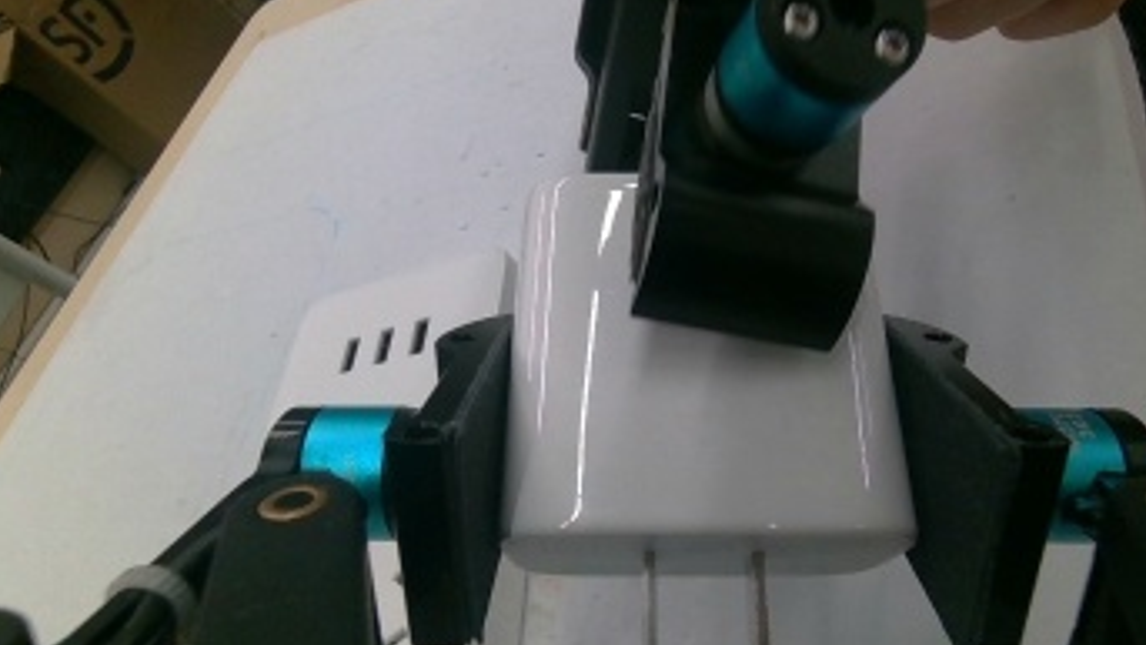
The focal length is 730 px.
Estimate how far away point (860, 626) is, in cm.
15.6
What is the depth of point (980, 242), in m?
0.190
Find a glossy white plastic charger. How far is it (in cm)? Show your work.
Pixel: (709, 449)
Edge pixels: (512, 374), (887, 374)
Apparent size = 887 − 512 = 375 px
Actual size ≈ 4.7 cm
Depth = focal length × actual size ÷ apparent size = 730 × 4.7 ÷ 375 = 9.1 cm
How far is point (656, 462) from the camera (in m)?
0.085
